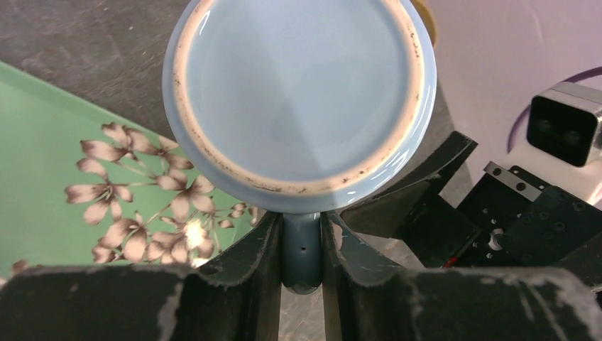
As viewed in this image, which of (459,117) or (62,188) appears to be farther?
(459,117)

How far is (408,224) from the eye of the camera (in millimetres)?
247

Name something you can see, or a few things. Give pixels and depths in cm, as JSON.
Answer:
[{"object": "blue mug", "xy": [299, 92], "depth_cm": 10.4}]

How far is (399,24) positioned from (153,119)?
28.1 cm

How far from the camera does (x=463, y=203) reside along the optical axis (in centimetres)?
23.9

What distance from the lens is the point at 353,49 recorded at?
0.344ft

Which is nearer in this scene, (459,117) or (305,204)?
(305,204)

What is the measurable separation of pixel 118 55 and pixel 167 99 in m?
0.261

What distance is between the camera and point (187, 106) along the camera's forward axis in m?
0.101

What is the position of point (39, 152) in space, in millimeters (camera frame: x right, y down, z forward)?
(-225, -16, 257)

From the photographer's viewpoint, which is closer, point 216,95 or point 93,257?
point 216,95

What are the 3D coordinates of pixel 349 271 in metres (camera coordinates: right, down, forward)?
(0.010, 0.022, 0.067)

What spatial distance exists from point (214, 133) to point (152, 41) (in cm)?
28.5

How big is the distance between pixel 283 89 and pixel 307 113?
1.1 centimetres

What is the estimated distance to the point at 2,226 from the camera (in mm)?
239

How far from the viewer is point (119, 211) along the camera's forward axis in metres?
0.282

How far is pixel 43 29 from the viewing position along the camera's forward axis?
10.73 inches

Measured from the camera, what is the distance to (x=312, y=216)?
0.113m
